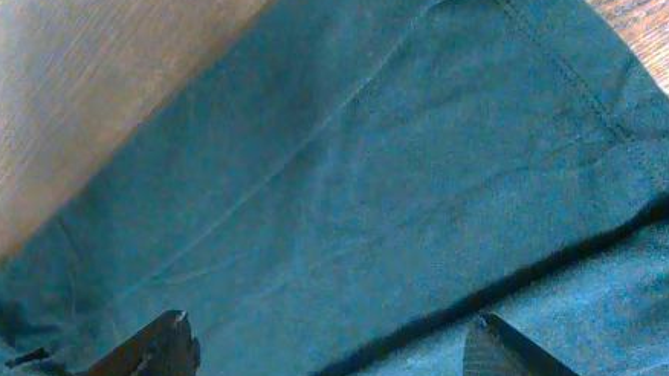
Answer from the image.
does the camera sit more than 800 mm from the point at (89,298) No.
Checking: how far is the point at (604,116) from my camera right now? Answer in mm. A rough figure will do. 200 mm.
Taking 200 mm as the threshold, is the point at (200,329) beyond it from the camera? Yes.
Using depth, how far is the point at (281,141) from the point at (604,116)? Answer in mm. A rough figure will do. 153 mm.
Quick one: depth of the point at (258,191)? Answer in mm. A rough figure will do. 281 mm.
The point at (200,329) to the point at (200,150), how far? Answer in mm. A rough figure will do. 117 mm.
